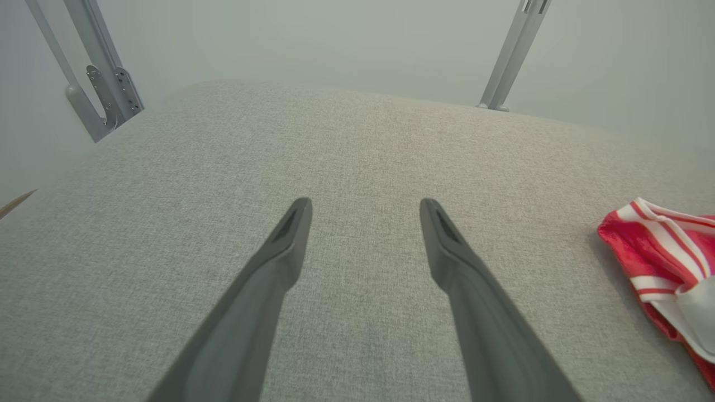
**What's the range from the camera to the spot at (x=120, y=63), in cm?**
66.0

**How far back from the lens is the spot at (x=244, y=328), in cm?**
6.3

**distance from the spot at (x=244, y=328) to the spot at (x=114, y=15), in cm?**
85.3

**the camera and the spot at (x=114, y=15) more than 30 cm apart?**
Yes

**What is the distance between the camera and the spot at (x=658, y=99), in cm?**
64.0

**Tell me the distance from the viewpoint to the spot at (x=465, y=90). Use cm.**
65.6

